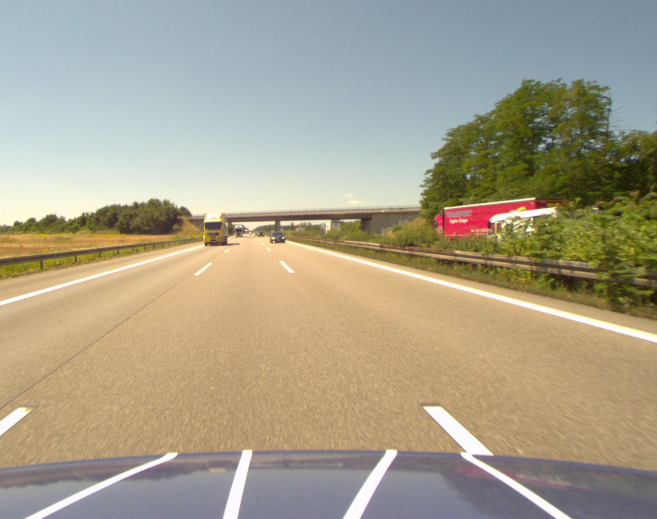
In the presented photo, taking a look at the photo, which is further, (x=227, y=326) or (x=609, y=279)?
(x=609, y=279)

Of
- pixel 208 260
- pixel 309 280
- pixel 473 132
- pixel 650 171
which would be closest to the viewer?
pixel 309 280

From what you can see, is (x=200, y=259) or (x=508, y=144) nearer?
(x=200, y=259)

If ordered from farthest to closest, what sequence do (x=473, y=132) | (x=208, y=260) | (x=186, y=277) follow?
(x=473, y=132), (x=208, y=260), (x=186, y=277)

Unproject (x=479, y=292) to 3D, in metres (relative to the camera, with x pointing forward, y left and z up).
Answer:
(11.43, -3.51, -0.78)

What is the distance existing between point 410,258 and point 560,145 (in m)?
46.3

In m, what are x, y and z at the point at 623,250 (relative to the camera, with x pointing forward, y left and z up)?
(8.49, -4.90, 0.19)

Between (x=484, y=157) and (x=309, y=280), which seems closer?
(x=309, y=280)

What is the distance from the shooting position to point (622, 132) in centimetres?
5456

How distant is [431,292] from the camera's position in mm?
11513

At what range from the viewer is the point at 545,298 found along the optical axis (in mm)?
10052

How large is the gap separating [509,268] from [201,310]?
782 cm

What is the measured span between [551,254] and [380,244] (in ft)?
42.1

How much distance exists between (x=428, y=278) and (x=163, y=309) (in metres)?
8.61

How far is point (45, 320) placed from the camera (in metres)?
7.52

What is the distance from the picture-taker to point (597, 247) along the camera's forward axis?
9143 millimetres

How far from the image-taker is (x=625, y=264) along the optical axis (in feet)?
28.3

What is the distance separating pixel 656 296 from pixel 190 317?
7.87 metres

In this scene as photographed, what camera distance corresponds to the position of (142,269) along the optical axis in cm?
1848

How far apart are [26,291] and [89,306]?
4328 millimetres

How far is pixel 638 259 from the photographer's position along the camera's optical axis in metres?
8.25

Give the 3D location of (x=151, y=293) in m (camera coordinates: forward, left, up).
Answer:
(10.97, 4.87, -0.95)

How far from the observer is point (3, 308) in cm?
897
